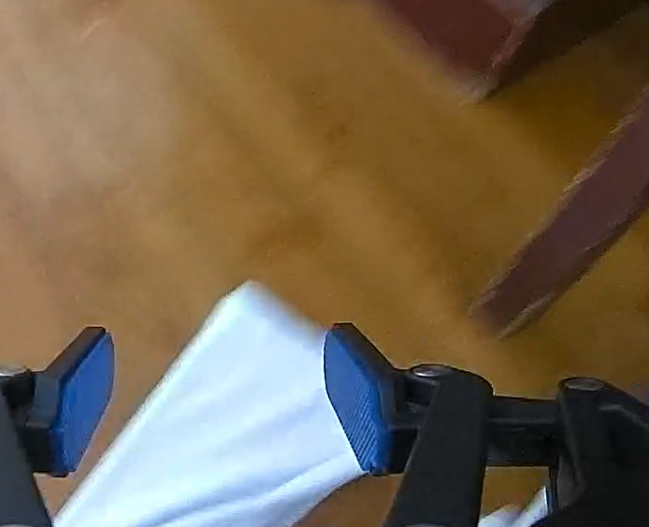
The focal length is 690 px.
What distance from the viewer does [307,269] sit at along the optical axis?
26.2 cm

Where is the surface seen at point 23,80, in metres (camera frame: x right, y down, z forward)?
(-0.126, -0.076, 0.266)

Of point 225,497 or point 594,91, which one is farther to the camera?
point 594,91

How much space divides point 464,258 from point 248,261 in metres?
0.090

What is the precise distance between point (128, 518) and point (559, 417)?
15.3 cm

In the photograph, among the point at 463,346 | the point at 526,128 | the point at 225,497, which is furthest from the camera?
the point at 526,128

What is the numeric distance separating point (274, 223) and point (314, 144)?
0.148ft

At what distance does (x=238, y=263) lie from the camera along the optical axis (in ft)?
0.839

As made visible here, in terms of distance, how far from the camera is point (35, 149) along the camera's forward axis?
0.254m

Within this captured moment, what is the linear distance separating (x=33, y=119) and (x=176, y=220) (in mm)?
75

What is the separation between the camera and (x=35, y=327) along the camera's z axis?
22.1 cm

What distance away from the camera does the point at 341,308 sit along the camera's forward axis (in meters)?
0.258

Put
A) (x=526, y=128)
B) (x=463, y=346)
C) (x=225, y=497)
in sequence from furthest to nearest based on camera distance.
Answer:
(x=526, y=128), (x=463, y=346), (x=225, y=497)

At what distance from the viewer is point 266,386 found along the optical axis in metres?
0.232

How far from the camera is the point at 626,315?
29.6cm

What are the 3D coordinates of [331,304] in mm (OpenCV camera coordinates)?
(3, 15, 258)

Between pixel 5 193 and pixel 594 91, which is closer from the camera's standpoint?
pixel 5 193

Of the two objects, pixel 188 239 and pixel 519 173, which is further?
pixel 519 173

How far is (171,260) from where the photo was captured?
0.248 metres

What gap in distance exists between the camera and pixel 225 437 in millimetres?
220

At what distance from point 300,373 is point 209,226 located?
0.066 meters

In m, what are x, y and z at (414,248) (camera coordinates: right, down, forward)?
(0.037, -0.006, 0.280)

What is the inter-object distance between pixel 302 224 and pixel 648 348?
167mm
